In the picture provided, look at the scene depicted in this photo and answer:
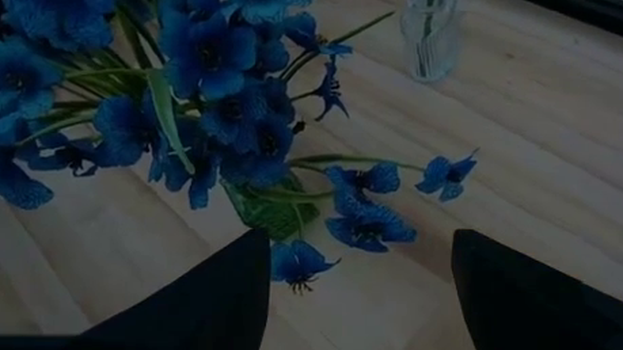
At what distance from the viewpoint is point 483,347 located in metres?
0.09

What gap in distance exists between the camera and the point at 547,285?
0.07m

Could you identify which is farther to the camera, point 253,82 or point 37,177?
point 37,177

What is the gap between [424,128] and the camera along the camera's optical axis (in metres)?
0.41

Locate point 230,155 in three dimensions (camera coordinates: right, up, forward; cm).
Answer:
(-3.5, 0.9, 19.3)

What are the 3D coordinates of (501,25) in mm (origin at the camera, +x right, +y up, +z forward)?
(188, 149, 430)

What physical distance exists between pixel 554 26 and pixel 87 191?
52.8 cm

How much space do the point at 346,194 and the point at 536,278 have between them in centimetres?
10.6

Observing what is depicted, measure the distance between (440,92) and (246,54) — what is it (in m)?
0.30

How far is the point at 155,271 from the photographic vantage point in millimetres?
449

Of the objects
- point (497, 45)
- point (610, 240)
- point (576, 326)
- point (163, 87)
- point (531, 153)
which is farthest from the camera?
point (497, 45)

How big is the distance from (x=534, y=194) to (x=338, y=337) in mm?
201

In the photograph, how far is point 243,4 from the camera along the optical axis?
0.15 metres

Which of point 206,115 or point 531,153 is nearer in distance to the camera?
point 206,115

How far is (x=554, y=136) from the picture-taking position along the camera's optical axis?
0.37 m

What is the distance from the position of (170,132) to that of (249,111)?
0.106 feet

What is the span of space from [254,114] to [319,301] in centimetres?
24.7

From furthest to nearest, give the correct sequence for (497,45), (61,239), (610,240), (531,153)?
(61,239)
(497,45)
(531,153)
(610,240)

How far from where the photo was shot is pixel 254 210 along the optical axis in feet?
1.23

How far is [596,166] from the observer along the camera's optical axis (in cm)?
35.4

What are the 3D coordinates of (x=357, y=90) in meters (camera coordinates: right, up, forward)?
(0.048, 0.087, 0.454)

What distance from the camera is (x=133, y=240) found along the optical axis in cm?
47.2
